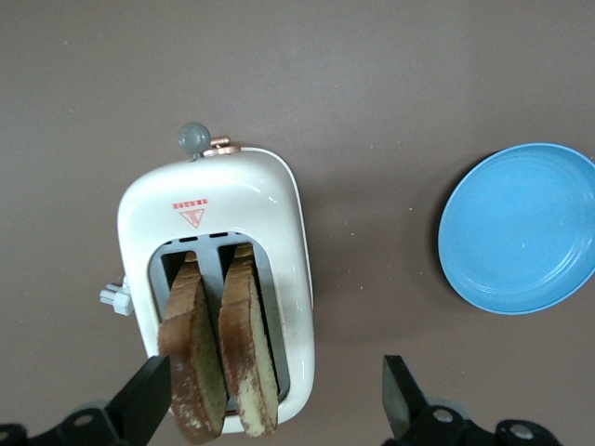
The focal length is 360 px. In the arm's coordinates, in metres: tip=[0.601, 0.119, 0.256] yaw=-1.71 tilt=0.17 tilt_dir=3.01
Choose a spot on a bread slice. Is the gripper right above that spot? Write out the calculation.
Bread slice: at (244, 346)
Going straight down, the gripper lands at: (285, 277)
Error right in the image ≈ -0.022 m
Error up in the image ≈ -0.016 m
Image right, in the arm's axes = (cos(yaw), sin(yaw)) = (cos(-1.71), sin(-1.71)) = (-0.139, -0.990)
Image up, in the arm's axes = (-sin(yaw), cos(yaw)) = (0.990, -0.139)
Move = error right * image right + error up * image up = -0.022 * (-0.139, -0.990) + (-0.016) * (0.990, -0.139) = (-0.013, 0.024) m
Target = tip + move = (0.601, 0.119) + (-0.013, 0.024) = (0.588, 0.143) m
Length of the move = sqrt((-0.013)^2 + 0.024^2) = 0.027 m
Lined up (within 0.02 m)? 0.027 >= 0.02, so no
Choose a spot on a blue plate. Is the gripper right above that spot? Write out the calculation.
Blue plate: at (517, 231)
Going straight down, the gripper lands at: (285, 277)
Error right in the image ≈ 0.265 m
Error up in the image ≈ -0.017 m (as if seen from straight overhead; perspective puts the point's pixel above the landing spot)
Image right, in the arm's axes = (cos(yaw), sin(yaw)) = (cos(-1.71), sin(-1.71)) = (-0.139, -0.990)
Image up, in the arm's axes = (-sin(yaw), cos(yaw)) = (0.990, -0.139)
Move = error right * image right + error up * image up = 0.265 * (-0.139, -0.990) + (-0.017) * (0.990, -0.139) = (-0.054, -0.260) m
Target = tip + move = (0.601, 0.119) + (-0.054, -0.260) = (0.547, -0.141) m
Length of the move = sqrt((-0.054)^2 + (-0.260)^2) = 0.266 m
Lined up (within 0.02 m)? 0.266 >= 0.02, so no
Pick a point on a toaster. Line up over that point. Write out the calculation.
Toaster: at (218, 200)
Going straight down, the gripper lands at: (285, 277)
Error right in the image ≈ -0.043 m
Error up in the image ≈ 0.058 m
Image right, in the arm's axes = (cos(yaw), sin(yaw)) = (cos(-1.71), sin(-1.71)) = (-0.139, -0.990)
Image up, in the arm's axes = (-sin(yaw), cos(yaw)) = (0.990, -0.139)
Move = error right * image right + error up * image up = -0.043 * (-0.139, -0.990) + 0.058 * (0.990, -0.139) = (0.063, 0.035) m
Target = tip + move = (0.601, 0.119) + (0.063, 0.035) = (0.664, 0.154) m
Length of the move = sqrt(0.063^2 + 0.035^2) = 0.072 m
Lined up to begin with (within 0.02 m)? 0.072 >= 0.02, so no
